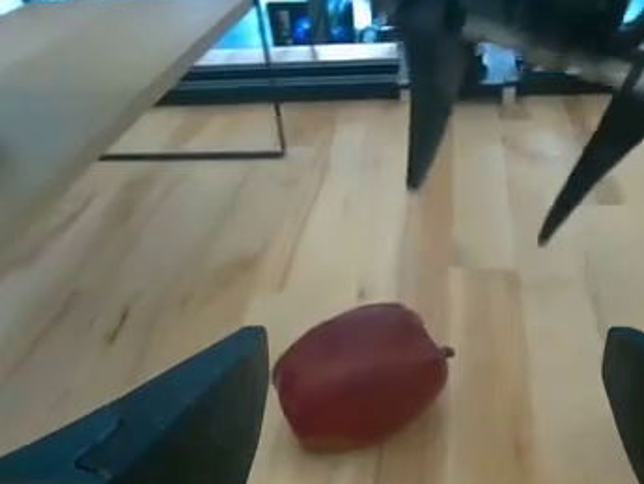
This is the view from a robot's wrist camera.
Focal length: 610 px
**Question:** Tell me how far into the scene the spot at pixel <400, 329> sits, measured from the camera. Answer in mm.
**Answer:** Roughly 291 millimetres.

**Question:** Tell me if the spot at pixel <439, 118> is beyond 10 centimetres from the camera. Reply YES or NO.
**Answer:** YES.

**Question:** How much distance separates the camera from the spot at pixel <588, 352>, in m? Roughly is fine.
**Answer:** About 0.33 metres from the camera.

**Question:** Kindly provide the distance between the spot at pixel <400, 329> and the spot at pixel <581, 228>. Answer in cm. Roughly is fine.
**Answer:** Roughly 21 centimetres in a straight line.

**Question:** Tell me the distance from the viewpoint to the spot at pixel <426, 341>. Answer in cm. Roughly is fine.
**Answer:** Somewhere near 29 centimetres.

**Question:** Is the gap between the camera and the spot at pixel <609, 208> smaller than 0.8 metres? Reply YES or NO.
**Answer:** YES.

